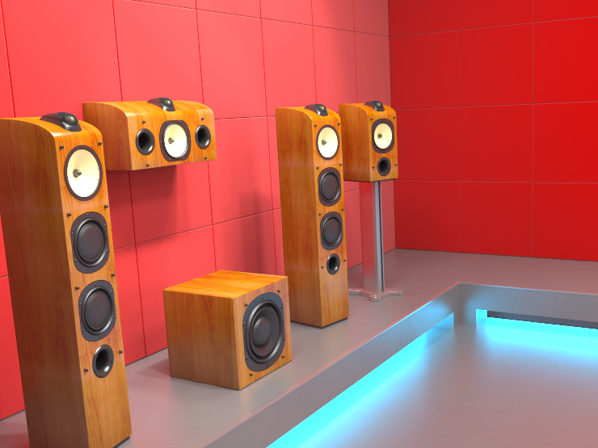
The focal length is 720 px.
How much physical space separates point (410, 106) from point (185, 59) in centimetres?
212

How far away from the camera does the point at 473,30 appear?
463cm

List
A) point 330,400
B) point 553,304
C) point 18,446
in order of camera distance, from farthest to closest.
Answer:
point 553,304
point 330,400
point 18,446

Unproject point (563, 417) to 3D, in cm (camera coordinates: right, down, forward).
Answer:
(107, 79, 284)

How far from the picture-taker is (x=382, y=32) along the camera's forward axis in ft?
16.0

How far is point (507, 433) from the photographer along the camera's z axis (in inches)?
108

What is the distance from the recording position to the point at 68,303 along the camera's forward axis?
210 centimetres

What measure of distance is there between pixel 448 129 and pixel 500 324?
144cm

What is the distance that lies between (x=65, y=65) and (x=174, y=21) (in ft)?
2.10

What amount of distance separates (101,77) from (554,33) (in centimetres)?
284

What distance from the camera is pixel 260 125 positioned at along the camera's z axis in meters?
3.76

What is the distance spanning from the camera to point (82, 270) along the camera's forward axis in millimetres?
2133

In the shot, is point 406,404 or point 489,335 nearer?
point 406,404

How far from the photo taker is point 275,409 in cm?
258

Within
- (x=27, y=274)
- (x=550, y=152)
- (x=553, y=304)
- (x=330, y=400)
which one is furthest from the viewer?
(x=550, y=152)

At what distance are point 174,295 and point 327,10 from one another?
223cm

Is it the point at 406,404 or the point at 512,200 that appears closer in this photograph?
the point at 406,404

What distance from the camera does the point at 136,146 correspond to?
2.73 m

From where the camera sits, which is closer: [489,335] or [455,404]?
[455,404]

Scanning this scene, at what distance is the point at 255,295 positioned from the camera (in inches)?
108

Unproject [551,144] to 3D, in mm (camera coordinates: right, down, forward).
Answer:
(1599, -507, 4465)

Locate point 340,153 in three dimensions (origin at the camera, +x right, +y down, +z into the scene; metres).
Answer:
(0.20, -0.33, 3.39)

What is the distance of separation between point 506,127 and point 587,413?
7.37 ft
